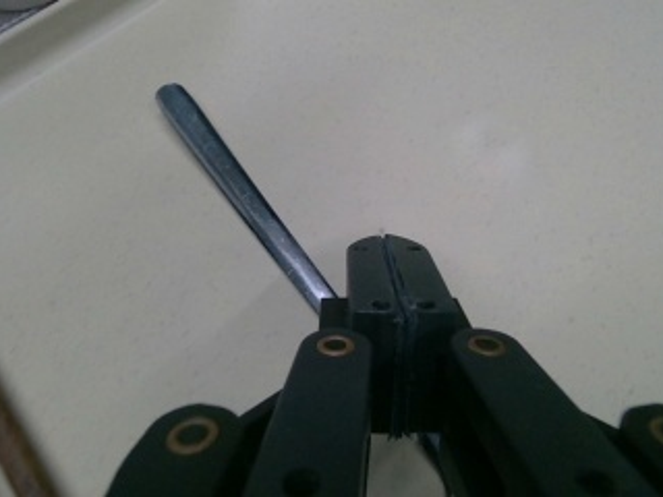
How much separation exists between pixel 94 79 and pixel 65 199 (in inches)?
1.82

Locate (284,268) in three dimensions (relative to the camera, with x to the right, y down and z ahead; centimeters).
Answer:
(-1.2, 0.5, 11.9)

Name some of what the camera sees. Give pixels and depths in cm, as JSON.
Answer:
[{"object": "metal utensil", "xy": [237, 195], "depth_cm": 12.8}, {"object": "cream tray", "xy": [570, 156], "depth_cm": 13.1}]

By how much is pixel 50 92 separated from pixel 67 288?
72mm

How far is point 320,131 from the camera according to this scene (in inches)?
5.42

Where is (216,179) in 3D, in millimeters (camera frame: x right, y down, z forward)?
(-33, -20, 131)

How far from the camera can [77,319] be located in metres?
0.116

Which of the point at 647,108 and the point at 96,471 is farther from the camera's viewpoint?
the point at 647,108

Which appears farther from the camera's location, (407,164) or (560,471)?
(407,164)

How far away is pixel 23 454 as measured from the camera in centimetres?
10.2

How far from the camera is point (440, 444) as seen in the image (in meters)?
0.077

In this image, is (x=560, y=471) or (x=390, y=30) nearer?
(x=560, y=471)

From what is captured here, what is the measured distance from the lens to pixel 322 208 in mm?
127

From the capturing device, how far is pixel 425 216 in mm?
125

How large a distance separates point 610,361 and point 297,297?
78mm

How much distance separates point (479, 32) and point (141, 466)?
0.159 meters

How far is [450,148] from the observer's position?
0.439 ft

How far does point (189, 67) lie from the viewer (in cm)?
15.0
